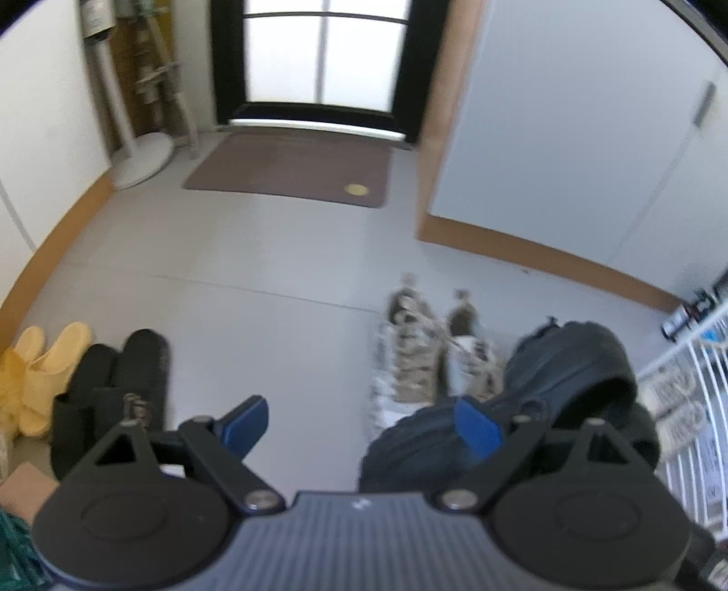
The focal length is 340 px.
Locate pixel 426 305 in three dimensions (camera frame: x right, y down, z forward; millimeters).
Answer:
(99, -25, 533)

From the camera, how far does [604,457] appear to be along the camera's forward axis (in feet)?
0.24

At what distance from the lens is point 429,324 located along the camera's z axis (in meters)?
0.49

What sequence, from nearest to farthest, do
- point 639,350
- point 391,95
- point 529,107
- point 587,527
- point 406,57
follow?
point 587,527
point 529,107
point 639,350
point 406,57
point 391,95

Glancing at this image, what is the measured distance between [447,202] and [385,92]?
1.834 feet

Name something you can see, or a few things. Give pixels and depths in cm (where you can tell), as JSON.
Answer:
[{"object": "brown doormat", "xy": [292, 167], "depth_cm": 88.9}, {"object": "white rack", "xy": [683, 401]}]

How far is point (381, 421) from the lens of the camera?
471 mm

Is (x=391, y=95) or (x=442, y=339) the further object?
(x=391, y=95)

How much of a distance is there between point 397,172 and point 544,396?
0.89 m

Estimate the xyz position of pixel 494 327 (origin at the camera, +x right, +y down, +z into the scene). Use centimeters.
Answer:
(26.4, 1.2, 65.2)

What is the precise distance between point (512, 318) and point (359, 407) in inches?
14.99

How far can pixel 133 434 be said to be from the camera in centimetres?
7.6

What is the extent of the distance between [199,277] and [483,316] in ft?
1.93

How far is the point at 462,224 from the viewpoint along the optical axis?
0.70m

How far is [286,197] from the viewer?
80.9 centimetres

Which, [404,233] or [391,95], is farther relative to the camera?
[391,95]

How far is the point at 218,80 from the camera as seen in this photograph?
849 mm

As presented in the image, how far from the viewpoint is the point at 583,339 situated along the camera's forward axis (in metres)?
0.21
